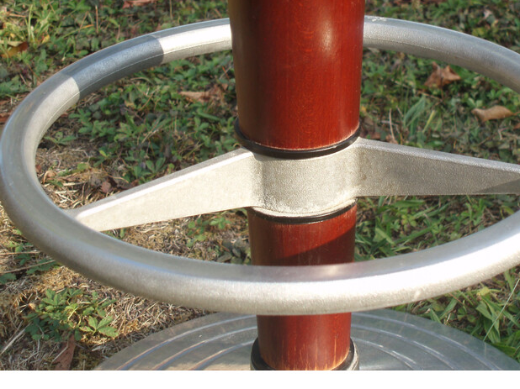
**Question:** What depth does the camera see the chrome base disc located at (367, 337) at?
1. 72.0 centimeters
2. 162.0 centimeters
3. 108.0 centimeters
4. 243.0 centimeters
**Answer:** 3

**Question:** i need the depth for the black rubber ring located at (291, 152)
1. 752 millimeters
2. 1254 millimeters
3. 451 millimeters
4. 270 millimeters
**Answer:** 1

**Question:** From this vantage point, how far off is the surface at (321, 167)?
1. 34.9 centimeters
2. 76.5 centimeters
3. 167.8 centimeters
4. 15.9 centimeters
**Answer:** 2

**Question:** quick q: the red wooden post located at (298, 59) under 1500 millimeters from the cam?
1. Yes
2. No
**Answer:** 1

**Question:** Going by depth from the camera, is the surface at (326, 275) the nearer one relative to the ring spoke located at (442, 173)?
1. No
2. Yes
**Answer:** 2

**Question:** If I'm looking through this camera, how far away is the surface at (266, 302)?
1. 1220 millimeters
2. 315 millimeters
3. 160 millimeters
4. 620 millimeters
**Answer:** 4

